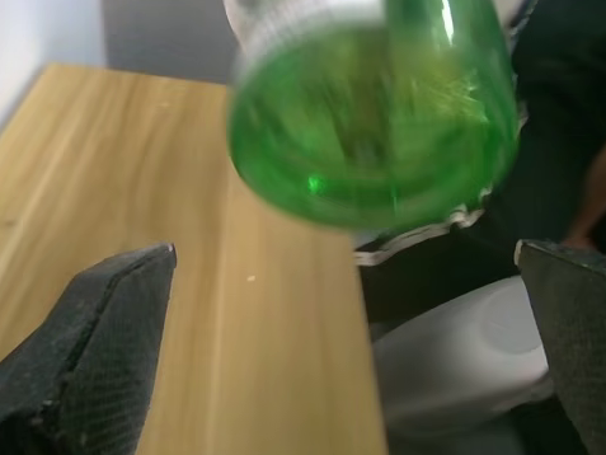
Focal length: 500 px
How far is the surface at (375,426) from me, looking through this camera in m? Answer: Around 0.282 m.
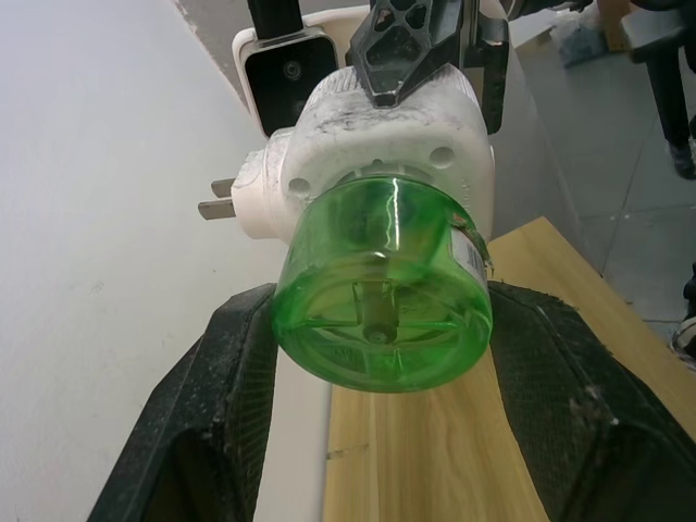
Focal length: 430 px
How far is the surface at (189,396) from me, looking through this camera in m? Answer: Around 0.062 m.
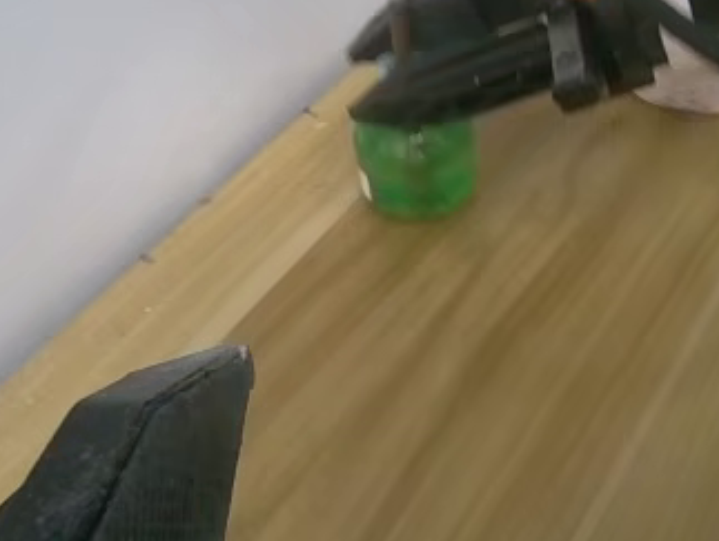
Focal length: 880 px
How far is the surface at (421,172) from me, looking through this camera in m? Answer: Around 0.308 m.
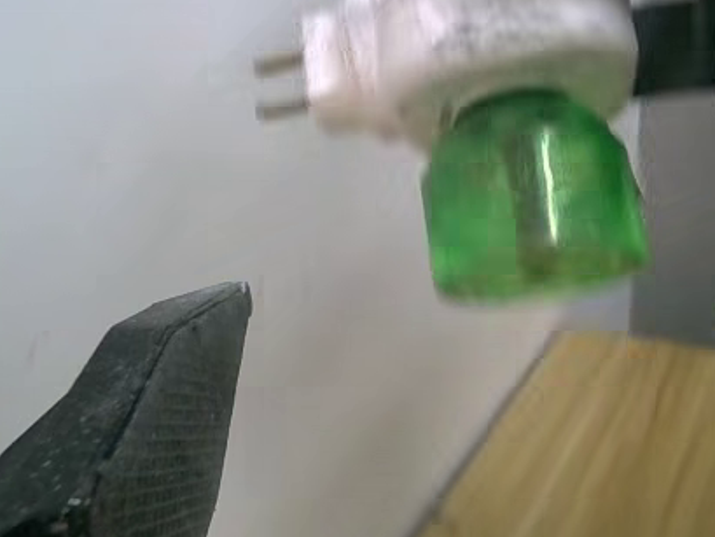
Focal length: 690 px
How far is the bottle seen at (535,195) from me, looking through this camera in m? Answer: Around 0.102 m.
